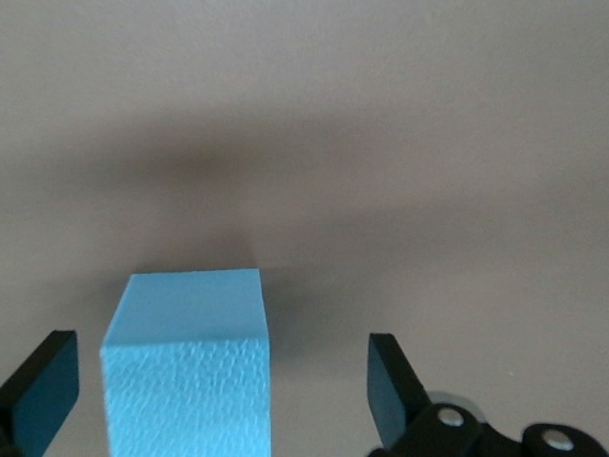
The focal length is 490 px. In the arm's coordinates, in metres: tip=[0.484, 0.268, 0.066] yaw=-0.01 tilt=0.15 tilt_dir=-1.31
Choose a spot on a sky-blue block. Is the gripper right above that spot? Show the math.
Sky-blue block: pixel (184, 348)
Going straight down, the gripper lands at: (224, 343)
Offset right in the image ≈ -0.012 m
Offset up in the image ≈ 0.007 m
Image right, in the arm's axes = (cos(yaw), sin(yaw)) = (cos(-0.01), sin(-0.01)) = (1.000, -0.010)
Image up, in the arm's axes = (-sin(yaw), cos(yaw)) = (0.010, 1.000)
Move = offset right × image right + offset up × image up = -0.012 × (1.000, -0.010) + 0.007 × (0.010, 1.000) = (-0.012, 0.007) m
New position = tip + move = (0.484, 0.268) + (-0.012, 0.007) = (0.472, 0.275) m
Distance to move = √((-0.012)² + 0.007²) = 0.014 m
Lined up (within 0.02 m)? 0.014 < 0.02, so yes
